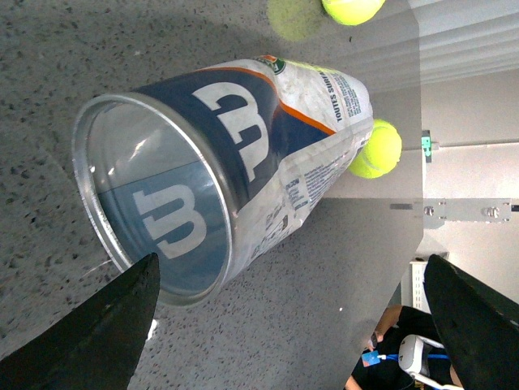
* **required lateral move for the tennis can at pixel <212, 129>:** Left.
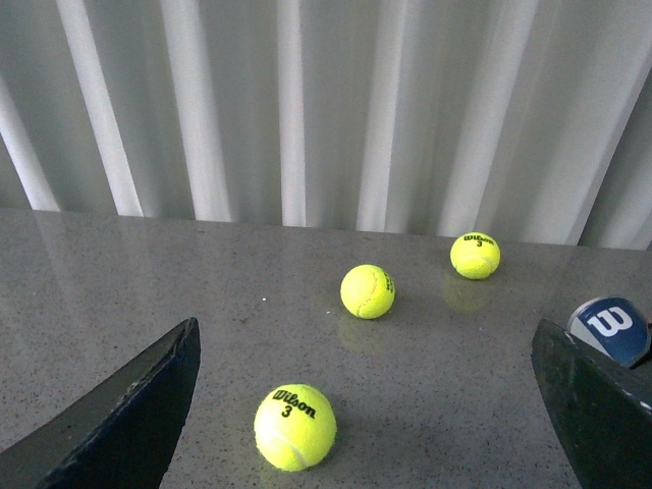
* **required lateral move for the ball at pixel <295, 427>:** Left.
